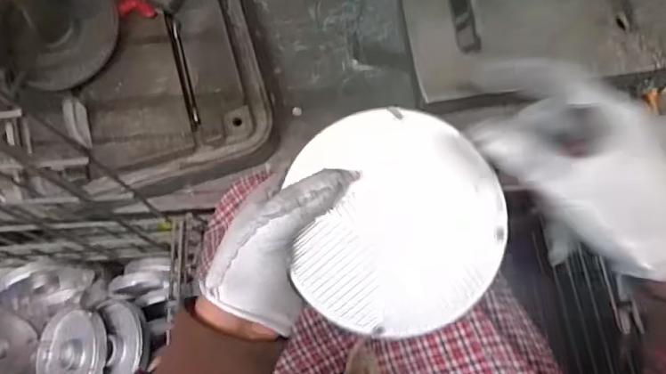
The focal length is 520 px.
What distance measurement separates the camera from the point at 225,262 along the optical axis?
1.035 ft

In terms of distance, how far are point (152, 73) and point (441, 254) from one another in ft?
1.726

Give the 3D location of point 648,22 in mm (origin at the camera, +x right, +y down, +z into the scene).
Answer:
(221, -115, 365)

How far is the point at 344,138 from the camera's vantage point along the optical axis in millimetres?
326

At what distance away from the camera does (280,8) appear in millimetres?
806

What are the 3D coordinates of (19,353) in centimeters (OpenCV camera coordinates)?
(-50.4, 26.8, 83.7)

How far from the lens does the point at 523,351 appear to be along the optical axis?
490 mm

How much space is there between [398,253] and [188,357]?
0.145m

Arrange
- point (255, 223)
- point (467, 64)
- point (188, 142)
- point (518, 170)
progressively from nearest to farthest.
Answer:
point (518, 170), point (255, 223), point (467, 64), point (188, 142)

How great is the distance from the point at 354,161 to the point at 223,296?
11.5cm

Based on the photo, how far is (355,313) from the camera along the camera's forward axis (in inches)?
12.95

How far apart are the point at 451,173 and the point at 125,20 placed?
571 mm

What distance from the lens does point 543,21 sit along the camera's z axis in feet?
1.223

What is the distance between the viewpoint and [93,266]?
878 millimetres

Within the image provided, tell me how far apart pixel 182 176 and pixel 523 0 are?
0.479 meters

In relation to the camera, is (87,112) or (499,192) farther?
(87,112)

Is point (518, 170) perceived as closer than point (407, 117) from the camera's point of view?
Yes

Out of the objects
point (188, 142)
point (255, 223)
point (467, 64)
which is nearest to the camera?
point (255, 223)

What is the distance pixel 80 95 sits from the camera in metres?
0.697

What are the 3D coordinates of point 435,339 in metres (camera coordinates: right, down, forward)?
(0.097, 0.144, 0.491)

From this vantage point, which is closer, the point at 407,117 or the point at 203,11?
the point at 407,117

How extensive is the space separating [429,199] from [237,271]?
4.95 inches

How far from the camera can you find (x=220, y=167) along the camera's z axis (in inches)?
28.17
